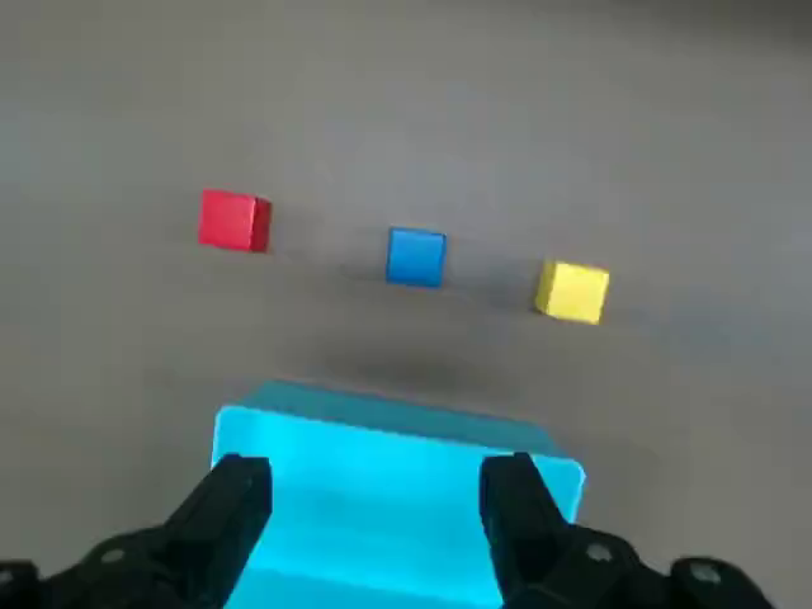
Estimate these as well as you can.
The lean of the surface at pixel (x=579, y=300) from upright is 87 degrees.
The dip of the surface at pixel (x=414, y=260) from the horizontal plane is 5 degrees.
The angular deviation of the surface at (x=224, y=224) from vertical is 83 degrees.
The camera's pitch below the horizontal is 83 degrees.
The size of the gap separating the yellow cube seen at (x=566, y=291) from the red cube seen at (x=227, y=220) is 0.262 meters.
